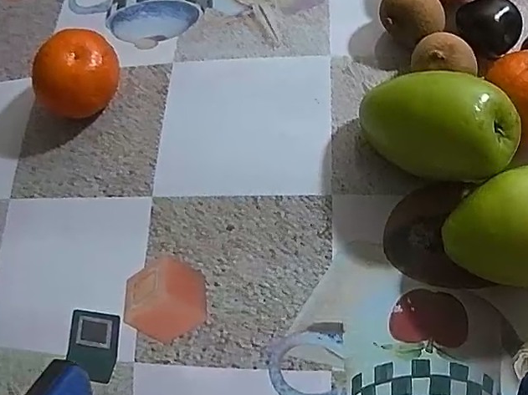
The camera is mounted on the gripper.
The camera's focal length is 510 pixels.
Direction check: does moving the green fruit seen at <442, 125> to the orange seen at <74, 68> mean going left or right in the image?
Left
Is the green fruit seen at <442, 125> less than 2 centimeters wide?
No
